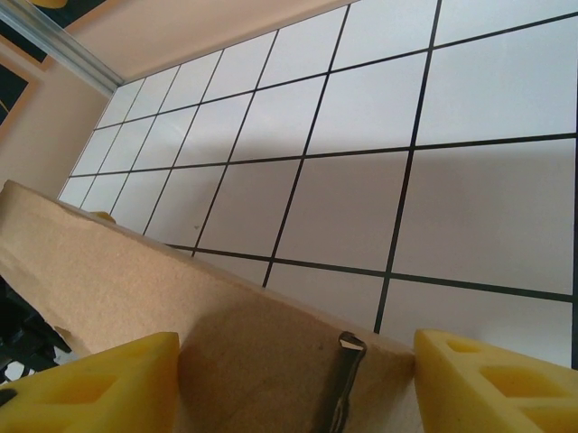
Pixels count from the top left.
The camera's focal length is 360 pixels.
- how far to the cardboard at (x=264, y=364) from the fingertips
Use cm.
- About 1.7 cm
